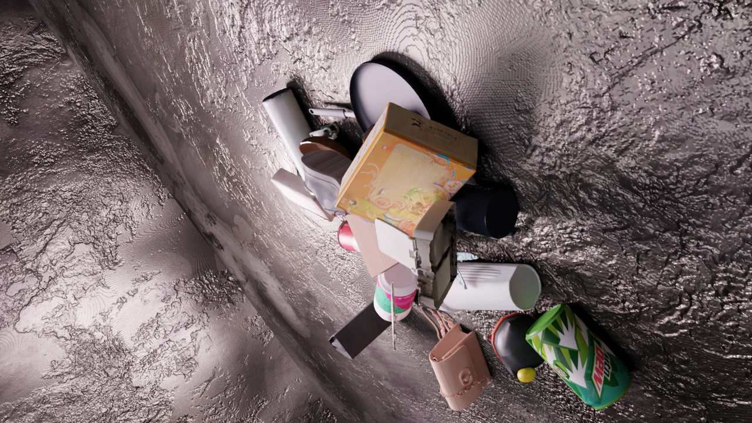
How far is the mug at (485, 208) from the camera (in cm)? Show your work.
Opposite edges: (456, 210), (519, 210)
True span across the line of sight ≈ 9.5 cm
Span in pixels = 519 - 456 = 63 px
Focal length ≈ 540 px
Depth = focal length × true span / span in pixels = 540 × 9.5 / 63 = 81.4 cm
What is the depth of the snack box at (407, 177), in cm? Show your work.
Opposite edges: (364, 140), (464, 184)
True span across the line of sight ≈ 16.6 cm
Span in pixels = √((464 - 364)² + (184 - 140)²) = 109 px
Depth = focal length × true span / span in pixels = 540 × 16.6 / 109 = 82.2 cm
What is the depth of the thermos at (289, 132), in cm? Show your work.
Opposite edges: (264, 98), (304, 177)
True span across the line of sight ≈ 18.8 cm
Span in pixels = √((304 - 264)² + (177 - 98)²) = 89 px
Depth = focal length × true span / span in pixels = 540 × 18.8 / 89 = 114.1 cm
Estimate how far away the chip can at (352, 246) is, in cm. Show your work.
Opposite edges: (337, 233), (416, 254)
True span across the line of sight ≈ 17.1 cm
Span in pixels = √((416 - 337)² + (254 - 233)²) = 82 px
Depth = focal length × true span / span in pixels = 540 × 17.1 / 82 = 112.6 cm
